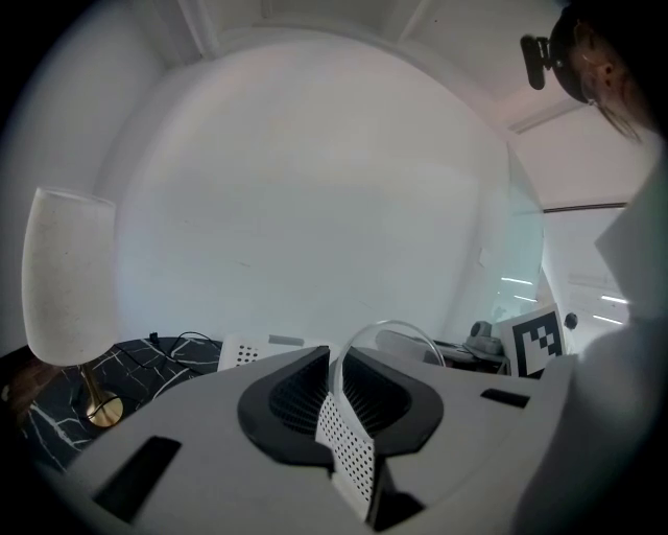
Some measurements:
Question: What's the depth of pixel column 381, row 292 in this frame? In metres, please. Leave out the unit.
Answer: 0.562

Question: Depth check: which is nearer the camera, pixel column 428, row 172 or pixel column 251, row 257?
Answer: pixel column 251, row 257

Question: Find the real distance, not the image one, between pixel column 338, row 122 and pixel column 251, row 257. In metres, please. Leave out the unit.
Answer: 0.602

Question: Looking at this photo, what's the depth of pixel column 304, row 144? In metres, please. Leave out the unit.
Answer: 0.472

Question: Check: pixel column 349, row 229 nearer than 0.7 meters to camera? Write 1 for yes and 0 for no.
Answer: 1

